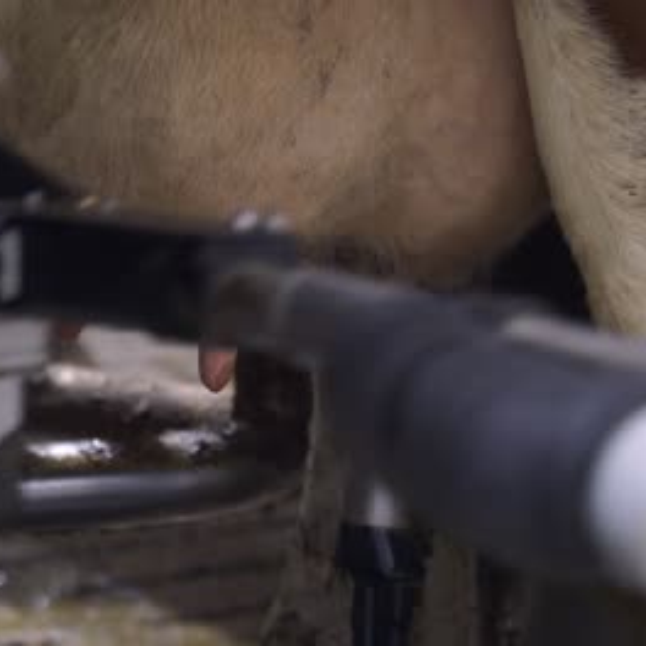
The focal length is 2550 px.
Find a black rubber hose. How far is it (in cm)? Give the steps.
Location: (461, 414)
Edge pixels: (280, 292), (598, 556)
Size in pixels = sqrt((598 - 280)^2 + (556 - 292)^2) = 413 px
Physical size ≈ 22.0 cm
Depth = focal length * physical size / size in pixels = 2550 * 22.0 / 413 = 135.8 cm
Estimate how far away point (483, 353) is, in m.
1.377
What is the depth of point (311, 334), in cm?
151.6
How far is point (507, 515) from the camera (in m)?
1.313
